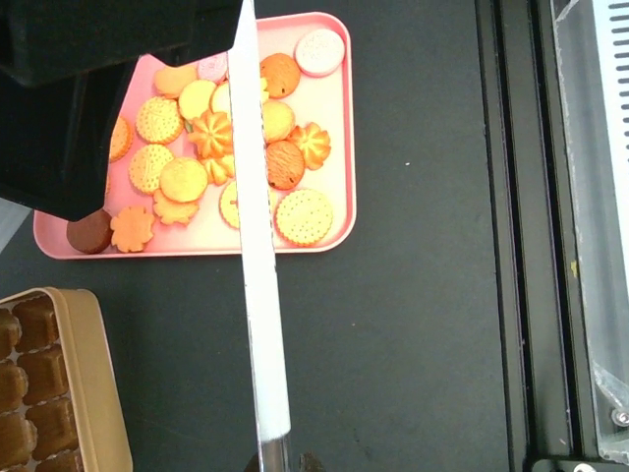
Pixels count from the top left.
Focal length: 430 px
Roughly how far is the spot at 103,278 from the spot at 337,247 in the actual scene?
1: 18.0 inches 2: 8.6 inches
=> 2: 8.6 inches
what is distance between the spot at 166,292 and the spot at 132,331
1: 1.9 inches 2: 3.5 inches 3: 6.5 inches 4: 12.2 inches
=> 1: 1.9 inches
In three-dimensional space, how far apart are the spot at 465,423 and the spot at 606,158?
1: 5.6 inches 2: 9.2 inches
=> 2: 9.2 inches
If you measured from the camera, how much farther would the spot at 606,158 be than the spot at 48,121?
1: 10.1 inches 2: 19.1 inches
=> 1: 10.1 inches
